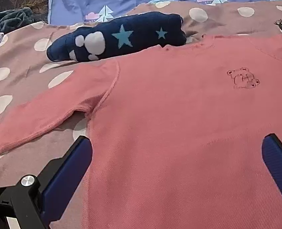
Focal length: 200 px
Relative to the camera, point (154, 81) sits at a depth of 353 millimeters.
Between point (149, 20) and the pink shirt at pixel (198, 122), the one more in the foreground is the pink shirt at pixel (198, 122).
The direct distance between point (141, 214) and the pink shirt at pixel (198, 122) works out to 144 millimeters.
